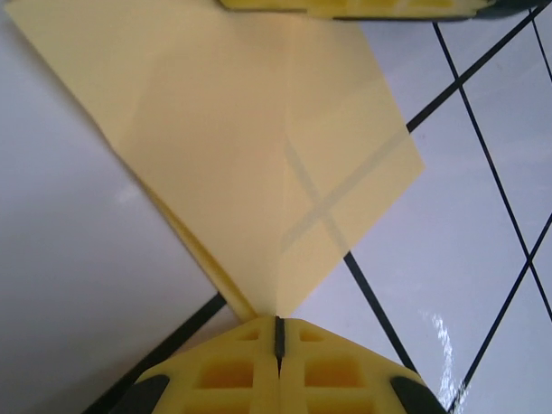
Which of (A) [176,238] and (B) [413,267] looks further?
(B) [413,267]

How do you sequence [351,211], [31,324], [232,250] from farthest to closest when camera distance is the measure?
[351,211]
[232,250]
[31,324]

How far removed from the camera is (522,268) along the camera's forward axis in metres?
0.178

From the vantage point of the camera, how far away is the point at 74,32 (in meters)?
0.075

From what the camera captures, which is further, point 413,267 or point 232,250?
point 413,267

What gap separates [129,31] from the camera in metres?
0.082

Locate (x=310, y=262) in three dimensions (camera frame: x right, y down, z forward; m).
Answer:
(0.010, 0.016, 0.106)

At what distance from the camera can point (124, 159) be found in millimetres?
79

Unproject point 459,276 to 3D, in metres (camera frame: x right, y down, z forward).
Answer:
(0.076, 0.029, 0.148)

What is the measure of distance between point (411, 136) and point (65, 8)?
4.55 inches

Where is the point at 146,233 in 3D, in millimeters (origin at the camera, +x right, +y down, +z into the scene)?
(-29, 6, 81)

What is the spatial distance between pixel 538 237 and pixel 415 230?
0.107m

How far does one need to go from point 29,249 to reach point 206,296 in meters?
0.039

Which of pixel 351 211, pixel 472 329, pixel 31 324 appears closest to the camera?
pixel 31 324

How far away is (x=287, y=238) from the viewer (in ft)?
0.335

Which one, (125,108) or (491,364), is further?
(491,364)

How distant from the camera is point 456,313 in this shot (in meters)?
0.144

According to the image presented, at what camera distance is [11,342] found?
0.066m

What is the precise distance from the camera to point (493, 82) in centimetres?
17.6

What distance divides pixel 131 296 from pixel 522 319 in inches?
7.28

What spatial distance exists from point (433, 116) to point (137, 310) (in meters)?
0.130

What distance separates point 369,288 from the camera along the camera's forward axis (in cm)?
11.8

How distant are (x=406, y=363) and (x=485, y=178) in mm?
94
